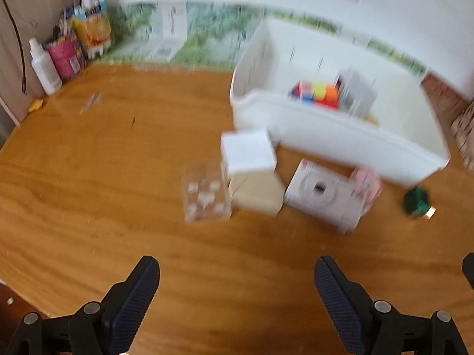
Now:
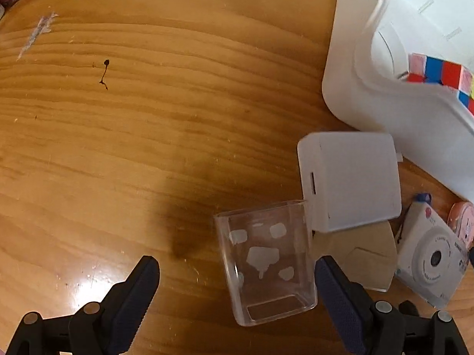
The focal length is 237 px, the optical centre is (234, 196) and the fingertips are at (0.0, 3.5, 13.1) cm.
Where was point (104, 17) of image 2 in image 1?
[130, 99]
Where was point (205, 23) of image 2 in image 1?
[180, 102]
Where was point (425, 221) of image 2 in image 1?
[303, 169]
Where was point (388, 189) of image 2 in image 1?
[264, 151]
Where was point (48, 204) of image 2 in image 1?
[96, 179]
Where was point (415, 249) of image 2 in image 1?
[300, 184]
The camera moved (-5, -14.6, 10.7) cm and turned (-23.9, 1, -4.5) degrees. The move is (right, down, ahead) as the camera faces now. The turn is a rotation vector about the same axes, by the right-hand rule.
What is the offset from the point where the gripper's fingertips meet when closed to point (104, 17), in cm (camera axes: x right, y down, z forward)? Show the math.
In image 1: (130, 99)
Lens distortion: too large to triangulate
Depth by eye ≈ 12.4 cm
Right of the camera ≈ -10.2 cm
Down from the camera ≈ -14.1 cm
From the fingertips = (right, down, depth) - fingertips = (-10.2, -14.1, 12.4) - (0.0, 3.5, 13.1) = (-10.2, -17.6, -0.7) cm
Between the fingers? no
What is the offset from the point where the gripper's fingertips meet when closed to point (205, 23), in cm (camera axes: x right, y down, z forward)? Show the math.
In image 1: (180, 102)
Lens distortion: too large to triangulate
Depth by eye ≈ 13.2 cm
Right of the camera ≈ -2.0 cm
Down from the camera ≈ -12.1 cm
From the fingertips = (right, down, depth) - fingertips = (-2.0, -12.1, 13.2) - (0.0, 3.5, 13.1) = (-2.0, -15.6, 0.1) cm
Between the fingers? no
